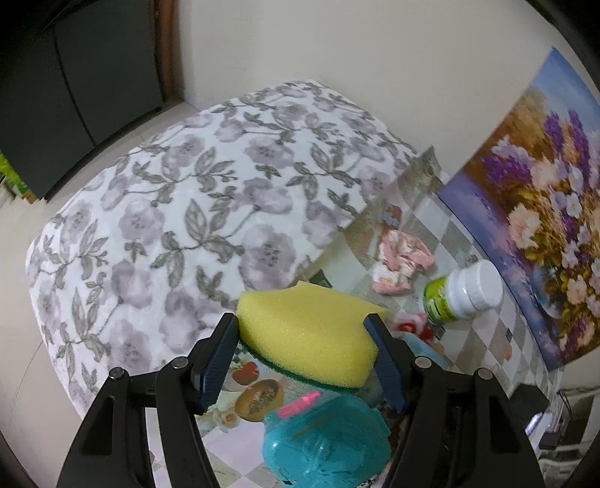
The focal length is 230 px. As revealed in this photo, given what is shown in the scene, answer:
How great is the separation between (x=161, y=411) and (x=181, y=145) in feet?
1.136

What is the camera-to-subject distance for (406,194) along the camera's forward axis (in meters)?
0.310

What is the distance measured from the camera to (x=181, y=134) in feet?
0.952

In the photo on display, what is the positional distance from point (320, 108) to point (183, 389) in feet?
1.498

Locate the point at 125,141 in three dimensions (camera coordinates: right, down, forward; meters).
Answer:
(-0.859, -0.574, 0.785)

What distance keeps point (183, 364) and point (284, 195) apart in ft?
0.787

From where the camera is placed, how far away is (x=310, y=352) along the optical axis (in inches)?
3.56

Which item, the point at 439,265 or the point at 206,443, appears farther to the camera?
the point at 439,265

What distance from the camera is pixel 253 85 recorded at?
1.880ft

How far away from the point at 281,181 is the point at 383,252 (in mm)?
154

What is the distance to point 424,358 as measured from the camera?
7.3 centimetres

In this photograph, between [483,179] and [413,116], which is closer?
[483,179]

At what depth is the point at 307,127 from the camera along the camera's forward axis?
0.339 meters

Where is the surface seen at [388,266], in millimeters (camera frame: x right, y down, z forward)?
(100, 10, 243)

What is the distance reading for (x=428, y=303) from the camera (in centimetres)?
23.2

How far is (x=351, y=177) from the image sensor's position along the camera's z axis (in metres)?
0.312

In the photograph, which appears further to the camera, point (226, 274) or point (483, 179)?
point (483, 179)
